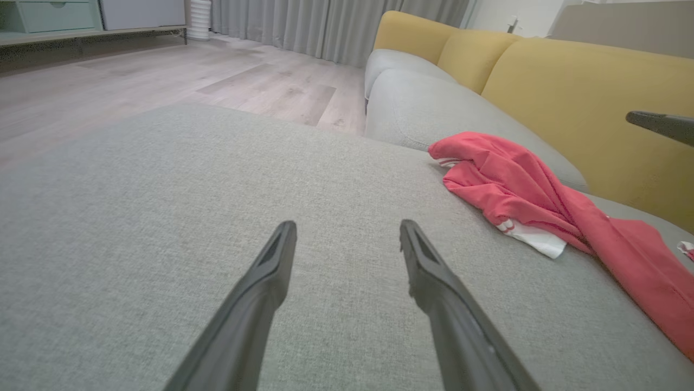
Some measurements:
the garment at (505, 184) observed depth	30.0 centimetres
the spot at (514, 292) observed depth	22.2 centimetres
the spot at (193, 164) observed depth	27.8 centimetres
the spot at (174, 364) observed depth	13.8 centimetres
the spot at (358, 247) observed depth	22.6 centimetres
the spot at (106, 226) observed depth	19.6 centimetres
